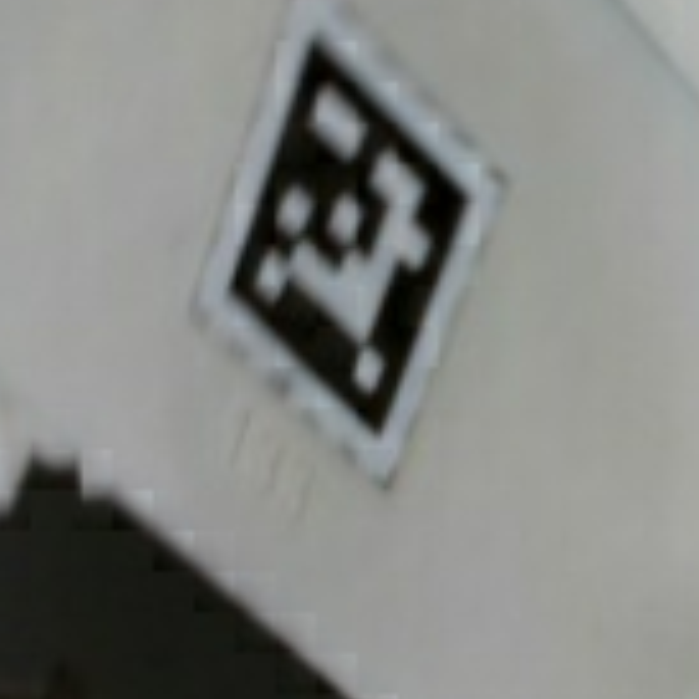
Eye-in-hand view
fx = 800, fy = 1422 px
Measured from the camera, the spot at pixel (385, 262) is 8.7 centimeters away.
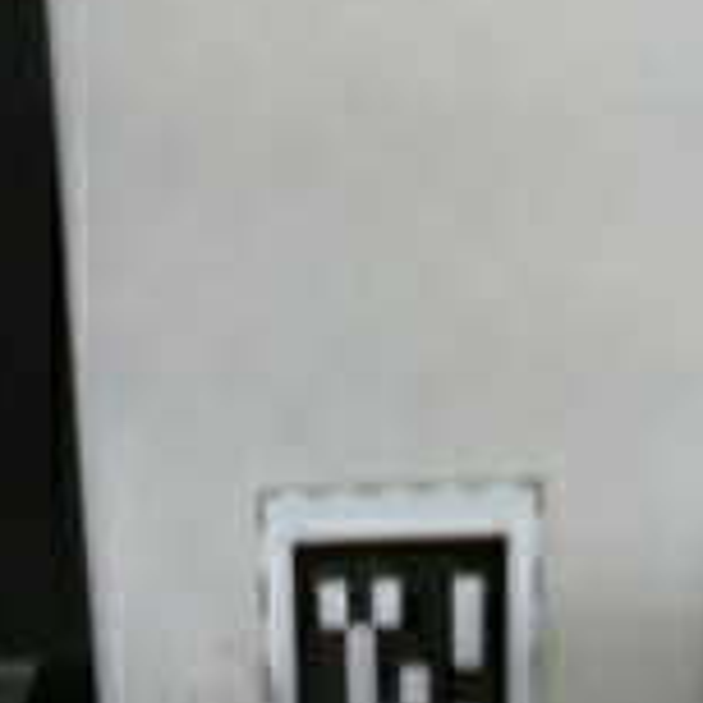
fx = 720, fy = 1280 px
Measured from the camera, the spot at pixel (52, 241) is 22.8 centimeters away.
